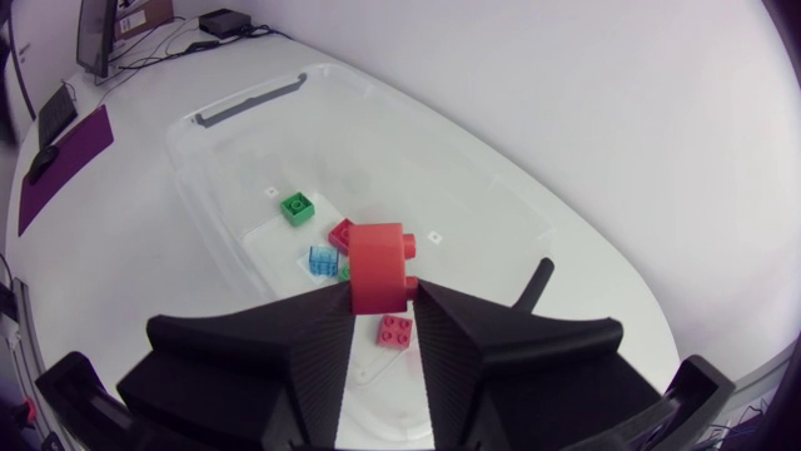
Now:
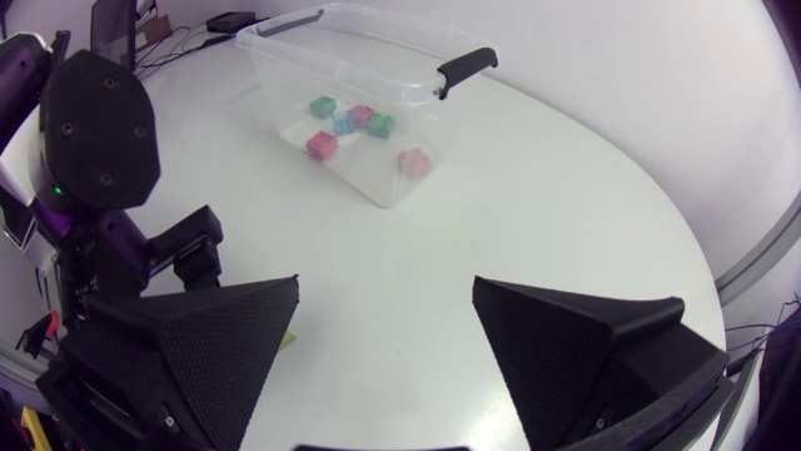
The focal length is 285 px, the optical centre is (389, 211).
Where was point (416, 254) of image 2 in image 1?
[389, 440]
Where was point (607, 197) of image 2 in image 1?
hidden
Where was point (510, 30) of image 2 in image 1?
[550, 110]
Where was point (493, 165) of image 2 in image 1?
hidden
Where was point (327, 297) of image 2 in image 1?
out of view
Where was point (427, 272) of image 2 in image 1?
out of view
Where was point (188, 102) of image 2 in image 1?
[148, 144]
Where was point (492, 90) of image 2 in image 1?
[512, 183]
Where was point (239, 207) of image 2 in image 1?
hidden
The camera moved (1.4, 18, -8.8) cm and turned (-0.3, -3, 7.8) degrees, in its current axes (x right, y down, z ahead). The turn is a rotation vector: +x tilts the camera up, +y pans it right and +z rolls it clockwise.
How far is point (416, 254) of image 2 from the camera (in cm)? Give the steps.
Match in image 1: (389, 440)
Lens distortion: too large to triangulate
Depth ≈ 30.7 cm
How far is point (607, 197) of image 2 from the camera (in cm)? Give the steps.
Match in image 1: hidden, so can't triangulate
Depth ≈ 38.9 cm
